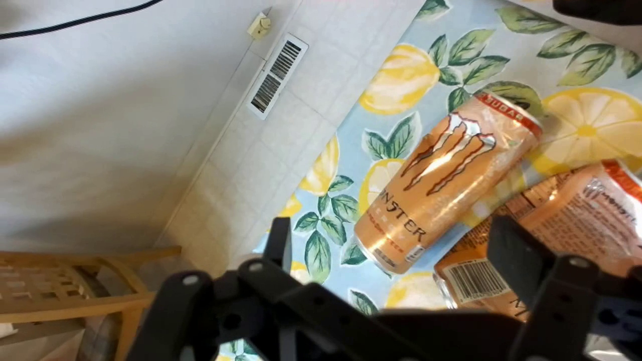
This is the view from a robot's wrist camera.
Query: Tell me the width of the orange Monster can seen at (446,186) in the real world. [cm] Round it.
Result: Roughly 6 cm
Query: I'd like to know the distance between the crumpled orange can seen at (476,283) and the orange Monster can seen at (446,186). [cm] Round it.
Result: Roughly 7 cm
Query: How far does the crumpled orange can seen at (476,283) lie from the point of view of this shot (cm)? Round it.
Result: Roughly 25 cm
